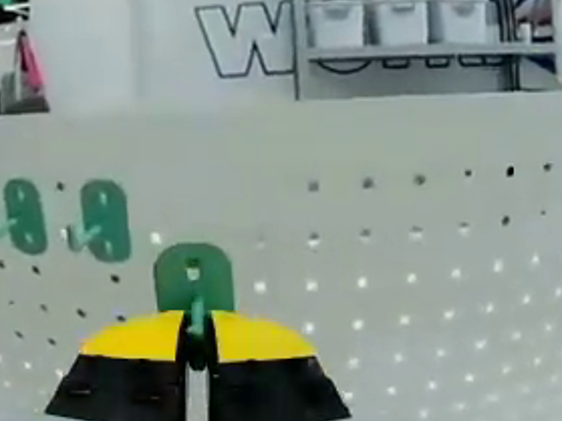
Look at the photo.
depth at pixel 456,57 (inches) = 95
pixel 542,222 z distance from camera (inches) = 8
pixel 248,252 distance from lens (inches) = 8
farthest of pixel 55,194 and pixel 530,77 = pixel 530,77
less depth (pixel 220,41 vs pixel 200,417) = pixel 200,417
